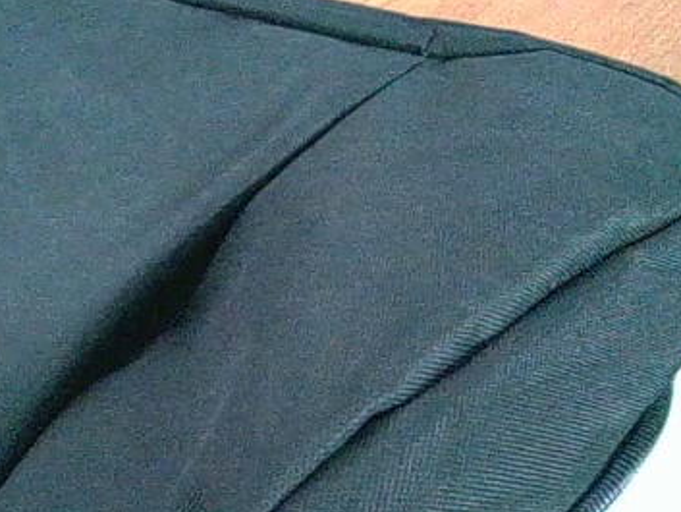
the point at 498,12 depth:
0.430 m
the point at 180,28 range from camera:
0.280 m
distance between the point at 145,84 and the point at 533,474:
0.209 m
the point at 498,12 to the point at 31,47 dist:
0.251 m
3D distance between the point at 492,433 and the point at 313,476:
0.024 m
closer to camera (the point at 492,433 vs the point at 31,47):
the point at 492,433
